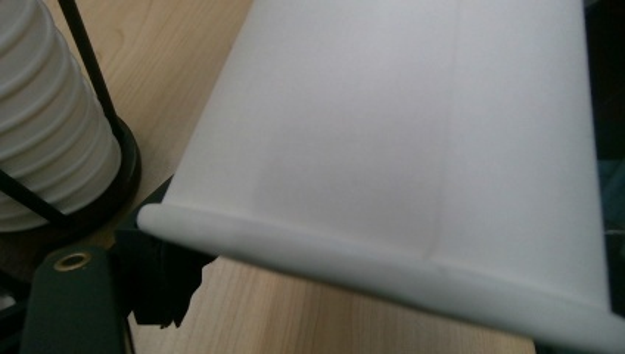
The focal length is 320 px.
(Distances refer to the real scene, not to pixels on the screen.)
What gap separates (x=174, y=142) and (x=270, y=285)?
0.123 m

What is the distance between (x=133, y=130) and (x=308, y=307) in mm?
172

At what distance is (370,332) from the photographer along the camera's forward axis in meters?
0.185

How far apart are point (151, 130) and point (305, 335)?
17.5 centimetres

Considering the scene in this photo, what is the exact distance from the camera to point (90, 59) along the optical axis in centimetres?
16.4

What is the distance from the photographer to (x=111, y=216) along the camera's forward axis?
0.190 metres

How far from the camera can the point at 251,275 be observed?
7.47 inches

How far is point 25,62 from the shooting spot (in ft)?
0.395

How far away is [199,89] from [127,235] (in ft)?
0.718

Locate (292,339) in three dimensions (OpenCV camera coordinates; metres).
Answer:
(-0.011, 0.090, 0.175)

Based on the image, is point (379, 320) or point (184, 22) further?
point (184, 22)

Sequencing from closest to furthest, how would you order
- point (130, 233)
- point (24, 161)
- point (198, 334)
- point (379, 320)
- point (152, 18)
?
point (130, 233)
point (24, 161)
point (198, 334)
point (379, 320)
point (152, 18)

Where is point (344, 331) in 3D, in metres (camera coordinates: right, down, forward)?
(0.018, 0.088, 0.183)

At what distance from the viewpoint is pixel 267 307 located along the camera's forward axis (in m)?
0.182

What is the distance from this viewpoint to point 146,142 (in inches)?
8.86

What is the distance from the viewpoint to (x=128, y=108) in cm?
23.7

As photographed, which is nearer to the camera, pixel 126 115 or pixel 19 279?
pixel 19 279
